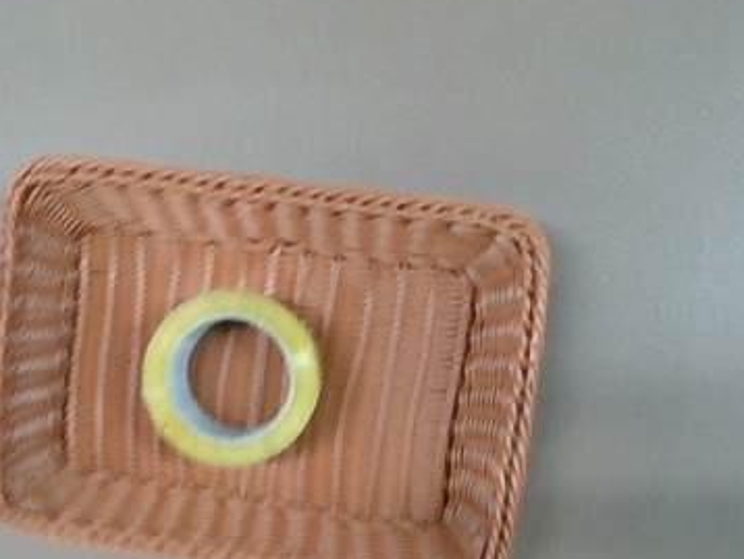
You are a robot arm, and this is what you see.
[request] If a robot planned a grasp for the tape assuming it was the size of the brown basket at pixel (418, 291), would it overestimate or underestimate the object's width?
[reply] overestimate
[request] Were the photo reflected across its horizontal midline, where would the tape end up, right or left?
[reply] left
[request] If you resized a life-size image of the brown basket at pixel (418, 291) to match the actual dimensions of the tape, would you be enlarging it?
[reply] no
